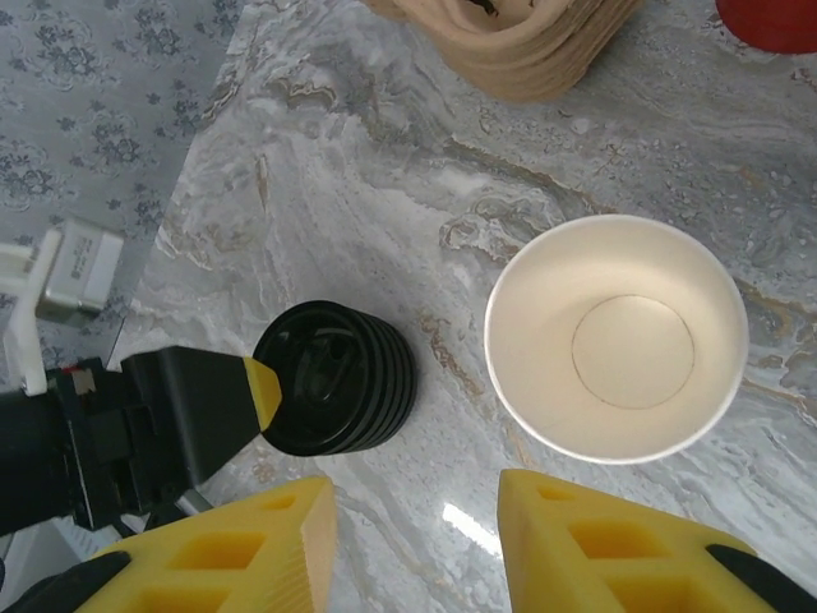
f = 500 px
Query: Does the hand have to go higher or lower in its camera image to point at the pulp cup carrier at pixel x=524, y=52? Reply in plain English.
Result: To point right at the pulp cup carrier at pixel x=524, y=52, the image-frame shift for the gripper is up.
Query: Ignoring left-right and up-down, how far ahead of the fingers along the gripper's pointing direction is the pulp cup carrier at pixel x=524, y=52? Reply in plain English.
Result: Counting only the direction the gripper points, the pulp cup carrier at pixel x=524, y=52 is ahead of the jaw tips by 18.5 centimetres.
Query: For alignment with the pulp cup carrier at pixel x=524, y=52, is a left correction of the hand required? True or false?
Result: false
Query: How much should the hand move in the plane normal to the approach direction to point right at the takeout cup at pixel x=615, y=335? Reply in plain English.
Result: To center the takeout cup at pixel x=615, y=335 on the tool axis, the gripper moves 11.2 centimetres right and 5.8 centimetres down.
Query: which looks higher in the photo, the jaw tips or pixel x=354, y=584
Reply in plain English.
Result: In the photo, the jaw tips appear higher than pixel x=354, y=584.
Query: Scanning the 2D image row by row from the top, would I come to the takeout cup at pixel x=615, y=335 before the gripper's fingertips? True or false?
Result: True.
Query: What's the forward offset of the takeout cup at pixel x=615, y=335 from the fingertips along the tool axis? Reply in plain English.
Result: The along-axis distance from the fingertips to the takeout cup at pixel x=615, y=335 works out to 16.9 centimetres.
